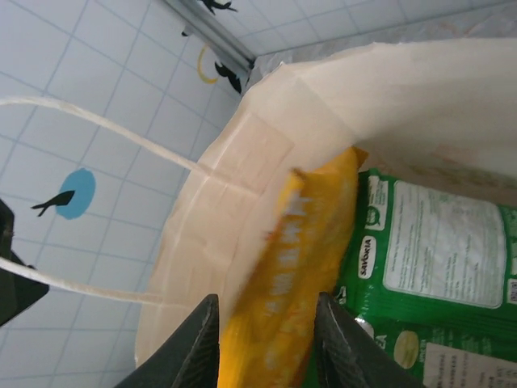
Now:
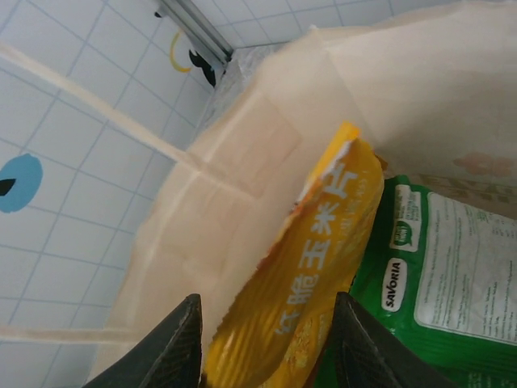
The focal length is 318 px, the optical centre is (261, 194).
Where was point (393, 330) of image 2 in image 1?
[365, 293]
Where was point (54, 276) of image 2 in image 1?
[110, 273]
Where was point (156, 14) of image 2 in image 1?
[183, 33]
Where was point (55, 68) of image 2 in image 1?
[101, 93]
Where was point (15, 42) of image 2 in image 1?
[69, 75]
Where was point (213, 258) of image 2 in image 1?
[226, 242]
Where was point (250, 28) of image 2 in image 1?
[268, 37]
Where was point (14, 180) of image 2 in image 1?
[73, 192]
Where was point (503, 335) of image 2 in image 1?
[463, 297]
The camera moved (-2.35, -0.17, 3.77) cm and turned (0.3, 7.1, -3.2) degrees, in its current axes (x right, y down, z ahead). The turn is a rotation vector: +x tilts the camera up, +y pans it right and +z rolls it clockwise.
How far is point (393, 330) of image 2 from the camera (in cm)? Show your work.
In image 1: (365, 293)
Lens distortion: small
With the camera's turn undone = (365, 293) rotated by (-0.3, -7.1, 3.2) degrees = (318, 296)
Shift in x = 318 - 393 = -75 px
Pixels from centre = 318 - 261 = 57 px
Depth = (focal length * move right - pixels from centre * move ahead) / shift = (318 * (-2.35) - 57 * 3.77) / (-75) = (-747.3 - 214.89) / (-75) = -962.19 / (-75) = 12.8 cm
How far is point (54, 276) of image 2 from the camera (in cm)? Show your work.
In image 1: (110, 273)
Lens distortion: small
With the camera's turn undone = (110, 273) rotated by (-0.3, -7.1, 3.2) degrees = (53, 270)
Shift in y = 270 - 276 = -6 px, too small to triangulate
Depth by eye ≈ 49.3 cm
